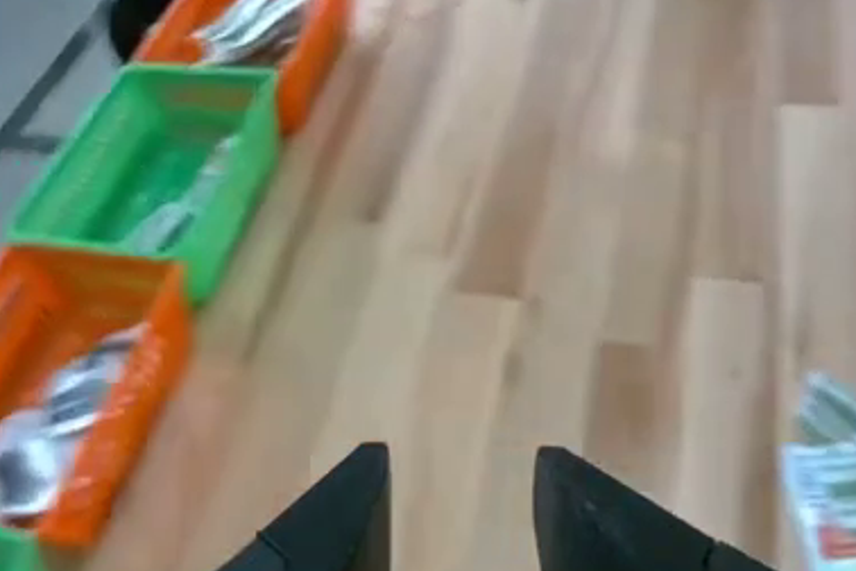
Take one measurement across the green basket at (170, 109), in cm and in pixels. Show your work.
Real span ≈ 11.7 cm
Edges: (79, 126), (253, 209)
Span in the image = √((253 − 79)² + (209 − 126)²) = 193 px
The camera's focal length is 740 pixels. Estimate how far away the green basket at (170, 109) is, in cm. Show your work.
Depth = focal length × real span ÷ span in the image = 740 × 11.7 ÷ 193 = 44.9 cm
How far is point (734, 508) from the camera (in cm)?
31.8
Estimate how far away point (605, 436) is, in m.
0.346
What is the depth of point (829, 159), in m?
0.418
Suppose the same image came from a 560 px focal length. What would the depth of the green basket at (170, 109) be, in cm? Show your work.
Depth = focal length × real span ÷ span in the image = 560 × 11.7 ÷ 193 = 33.9 cm
